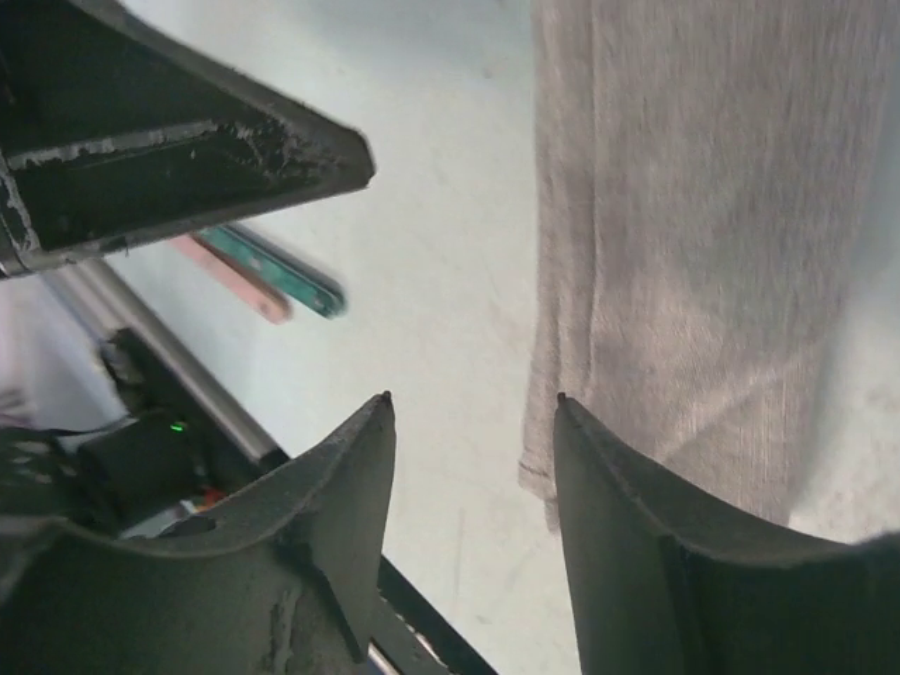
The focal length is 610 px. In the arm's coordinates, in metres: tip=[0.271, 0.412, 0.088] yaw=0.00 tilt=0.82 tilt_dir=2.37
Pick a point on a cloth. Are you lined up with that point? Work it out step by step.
Cloth: pixel (712, 97)
Spot straight below the gripper: (577, 345)
Gap right in the image: about 0.032 m
Gap up in the image: about 0.072 m
Image right, in the arm's axes = (cos(yaw), sin(yaw)) = (cos(0.00), sin(0.00)) = (1.000, 0.000)
Image up, in the arm's axes = (-sin(yaw), cos(yaw)) = (0.000, 1.000)
Move = gap right * image right + gap up * image up = 0.032 * (1.000, 0.000) + 0.072 * (0.000, 1.000) = (0.032, 0.072) m
Goal = tip + move = (0.271, 0.412) + (0.032, 0.072) = (0.303, 0.484) m
Length of the move = sqrt(0.032^2 + 0.072^2) = 0.079 m
Lined up (within 0.02 m)? 0.079 >= 0.02, so no
